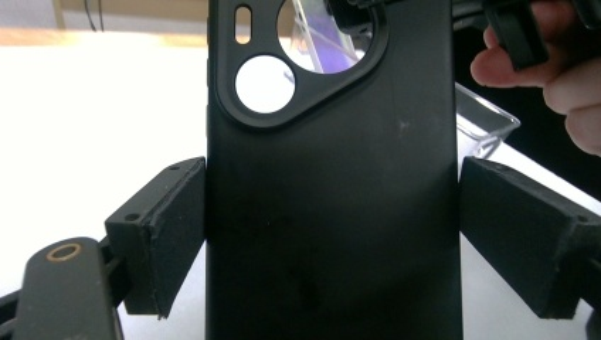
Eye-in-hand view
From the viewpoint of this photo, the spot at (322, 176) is 9 cm away.
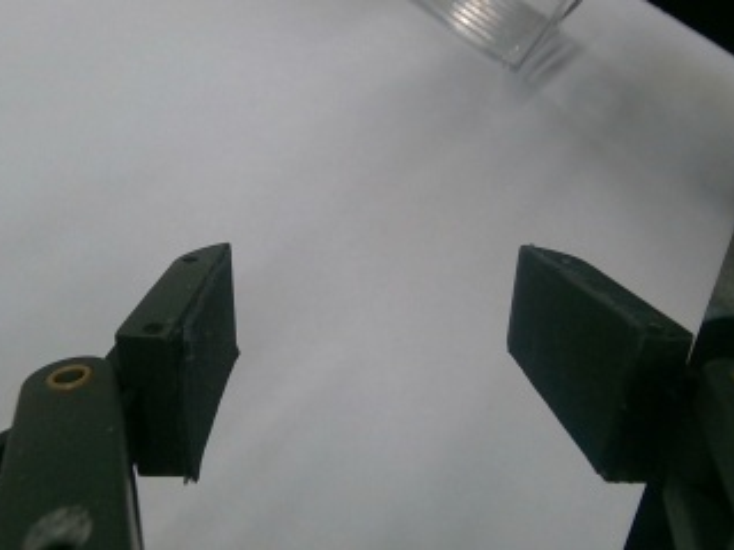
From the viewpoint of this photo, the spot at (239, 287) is 20 cm away.
